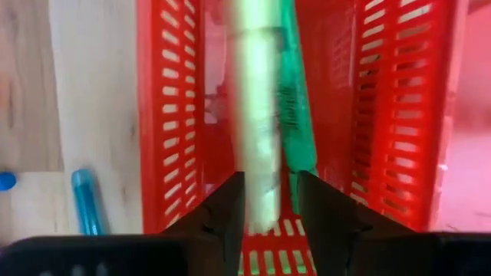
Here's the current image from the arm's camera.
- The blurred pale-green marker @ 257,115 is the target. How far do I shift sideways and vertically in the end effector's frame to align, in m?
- 0.007 m to the left; 0.025 m up
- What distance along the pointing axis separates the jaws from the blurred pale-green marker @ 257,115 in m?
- about 0.015 m
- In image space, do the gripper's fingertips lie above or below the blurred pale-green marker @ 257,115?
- below
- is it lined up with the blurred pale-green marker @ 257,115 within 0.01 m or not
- no
